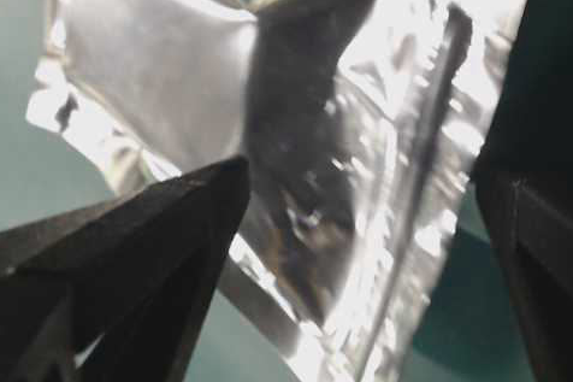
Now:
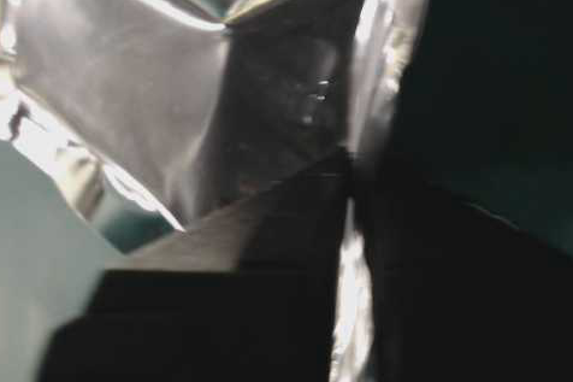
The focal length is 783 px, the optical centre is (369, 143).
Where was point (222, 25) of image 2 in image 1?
[249, 14]
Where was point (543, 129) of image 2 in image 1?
[541, 101]
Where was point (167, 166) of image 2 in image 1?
[202, 146]
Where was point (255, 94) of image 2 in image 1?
[283, 77]
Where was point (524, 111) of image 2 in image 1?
[524, 85]
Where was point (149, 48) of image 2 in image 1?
[187, 37]
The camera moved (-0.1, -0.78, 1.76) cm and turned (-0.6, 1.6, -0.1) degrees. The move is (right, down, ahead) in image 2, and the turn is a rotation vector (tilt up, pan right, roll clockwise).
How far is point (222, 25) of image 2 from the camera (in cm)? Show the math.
In image 1: (249, 14)
Lens distortion: small
With the camera's turn undone = (249, 14) rotated by (0.6, -1.6, 0.1) degrees = (227, 5)
Disparity in y = 5 − 25 = -20 px
Pixels from centre = 5 − 143 = -138 px
Depth = (focal length × move down − pixels from centre × move ahead) ÷ disparity = (783 × (-0.78) − (-138) × 1.76) ÷ (-20) = (-610.74 − (-242.88)) ÷ (-20) = -367.86 ÷ (-20) = 18.4 cm
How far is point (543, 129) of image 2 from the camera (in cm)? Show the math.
In image 1: (541, 101)
Lens distortion: small
With the camera's turn undone = (541, 101) rotated by (0.6, -1.6, 0.1) degrees = (518, 93)
Disparity in y = 93 − 129 = -36 px
Pixels from centre = 93 − 143 = -50 px
Depth = (focal length × move down − pixels from centre × move ahead) ÷ disparity = (783 × (-0.78) − (-50) × 1.76) ÷ (-36) = (-610.74 − (-88)) ÷ (-36) = -522.74 ÷ (-36) = 14.5 cm
